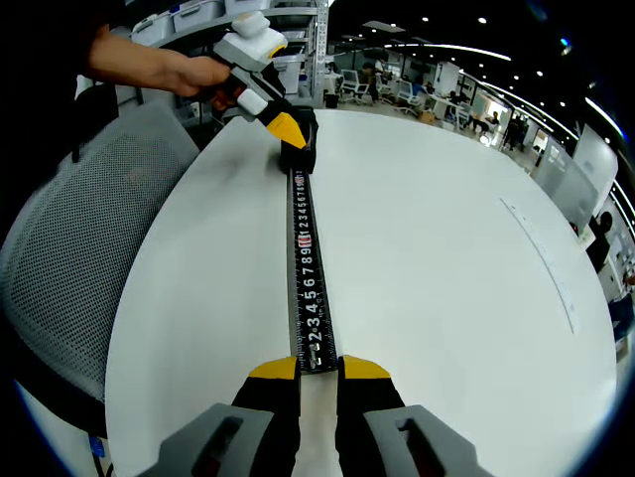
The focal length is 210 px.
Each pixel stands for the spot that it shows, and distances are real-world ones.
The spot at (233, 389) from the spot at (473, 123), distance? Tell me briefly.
Looks like 547.7 cm.
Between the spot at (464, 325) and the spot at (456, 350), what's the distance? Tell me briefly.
Approximately 2.6 cm.
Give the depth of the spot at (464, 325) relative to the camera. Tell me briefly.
I'd estimate 14.5 cm.
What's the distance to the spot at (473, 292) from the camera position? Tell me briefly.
16.6 cm.
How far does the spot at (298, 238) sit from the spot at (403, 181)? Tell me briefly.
Looks like 18.8 cm.
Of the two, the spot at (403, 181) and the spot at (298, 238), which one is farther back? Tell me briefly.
The more distant is the spot at (403, 181).
